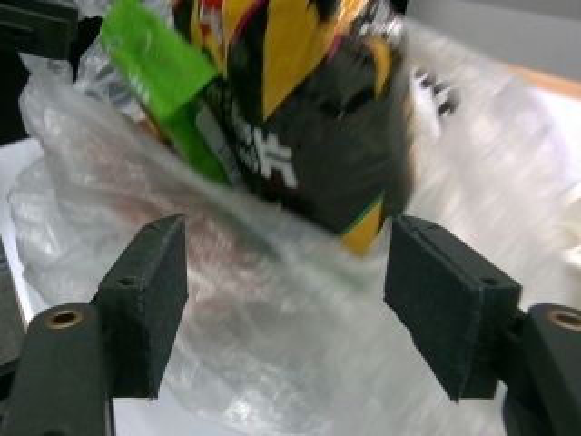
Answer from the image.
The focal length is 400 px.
### Depth to the chip bag at <305, 117>, please. (Unit: millimetres) Digits only.
130

### Work out how far the surface at <445, 351> is from the camera's viewpoint. (Unit: millimetres) Digits only.
81

### Estimate how far the surface at <445, 351> lies from the chip bag at <305, 117> in the physical scene. (Unit: millimetres) Digits only.
81

### Camera-to-surface at <133, 295> range? (Unit: millimetres) Digits only.
66

### How far is the surface at <433, 340> located from the surface at <278, 95>? (Unit: millimetres) Digits only.
85

